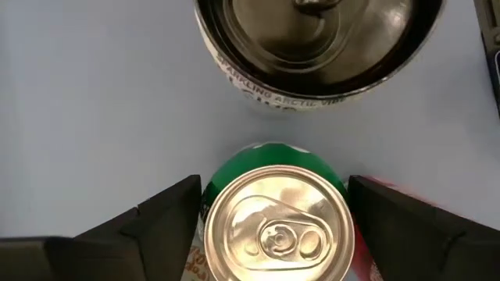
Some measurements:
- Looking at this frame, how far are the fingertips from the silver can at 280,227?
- 2.4 cm, roughly.
